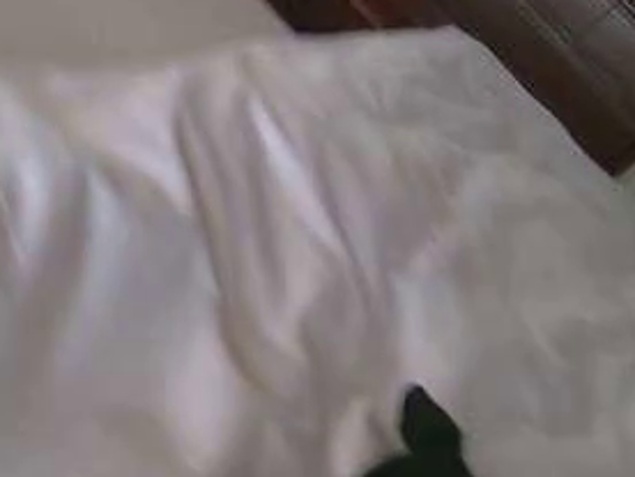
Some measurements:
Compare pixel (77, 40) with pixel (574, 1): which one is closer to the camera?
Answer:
pixel (77, 40)
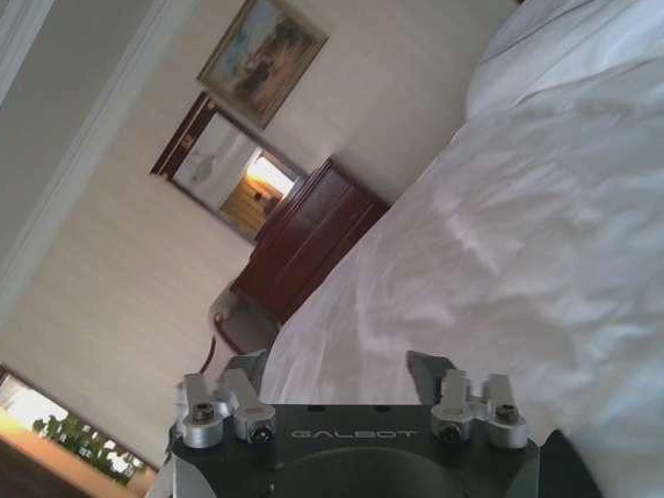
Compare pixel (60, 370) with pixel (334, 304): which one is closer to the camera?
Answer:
pixel (334, 304)
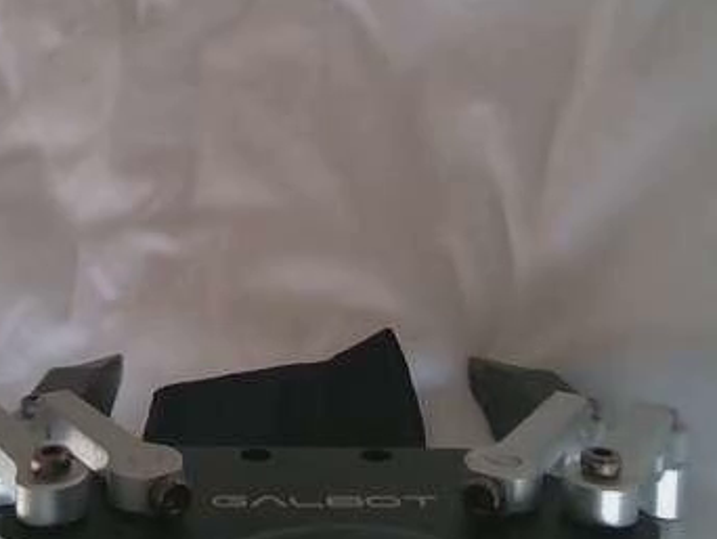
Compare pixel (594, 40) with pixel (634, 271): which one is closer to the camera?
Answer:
pixel (634, 271)
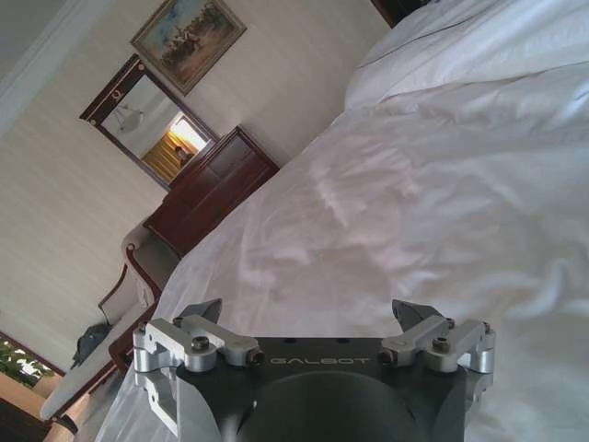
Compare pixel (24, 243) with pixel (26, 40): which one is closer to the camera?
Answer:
pixel (26, 40)
